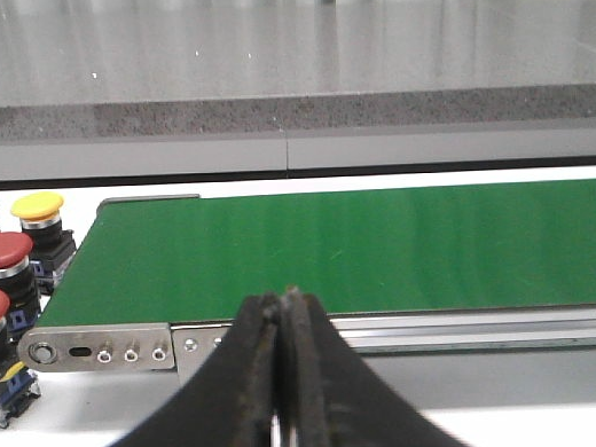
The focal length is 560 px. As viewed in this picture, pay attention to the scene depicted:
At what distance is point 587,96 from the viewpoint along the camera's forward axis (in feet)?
1.88

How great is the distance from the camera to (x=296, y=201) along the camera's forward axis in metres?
0.42

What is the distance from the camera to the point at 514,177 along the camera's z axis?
607 mm

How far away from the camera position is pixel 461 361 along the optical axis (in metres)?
0.37

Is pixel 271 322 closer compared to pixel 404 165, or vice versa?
pixel 271 322

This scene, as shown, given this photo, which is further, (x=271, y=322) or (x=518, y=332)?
(x=518, y=332)

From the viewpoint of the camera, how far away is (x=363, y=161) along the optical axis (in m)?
0.62

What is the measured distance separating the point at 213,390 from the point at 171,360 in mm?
235

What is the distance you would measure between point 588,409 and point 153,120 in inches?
17.70

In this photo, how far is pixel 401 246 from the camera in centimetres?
36.3

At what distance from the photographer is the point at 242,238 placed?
1.244 ft

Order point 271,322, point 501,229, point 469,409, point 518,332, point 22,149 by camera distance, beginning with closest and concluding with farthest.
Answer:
point 271,322, point 518,332, point 469,409, point 501,229, point 22,149

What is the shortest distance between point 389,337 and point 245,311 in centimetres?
21.3

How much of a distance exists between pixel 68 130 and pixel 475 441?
0.48m

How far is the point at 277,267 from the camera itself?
13.64 inches

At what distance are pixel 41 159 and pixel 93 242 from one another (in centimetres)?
27.4

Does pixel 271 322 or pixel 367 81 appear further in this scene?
pixel 367 81

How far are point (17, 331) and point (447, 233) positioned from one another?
0.30m

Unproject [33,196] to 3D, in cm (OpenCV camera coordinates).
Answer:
(-20.3, -2.1, 42.7)

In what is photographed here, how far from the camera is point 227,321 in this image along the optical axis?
0.30m

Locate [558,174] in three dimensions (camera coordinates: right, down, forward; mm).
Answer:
(276, -52, 609)

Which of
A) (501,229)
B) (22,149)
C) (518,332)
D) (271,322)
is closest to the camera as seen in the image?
(271,322)

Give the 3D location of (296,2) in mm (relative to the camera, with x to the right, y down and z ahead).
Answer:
(-4, -445, 1122)
